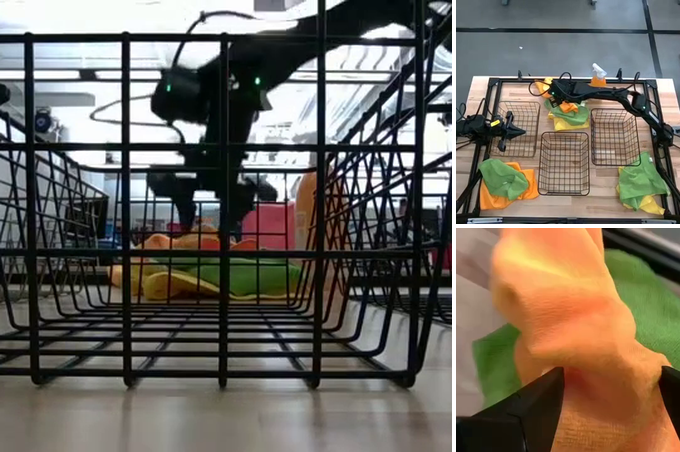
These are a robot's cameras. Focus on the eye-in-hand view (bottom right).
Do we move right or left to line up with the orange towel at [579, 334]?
Left.

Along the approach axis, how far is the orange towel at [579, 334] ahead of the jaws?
0.9 centimetres more.

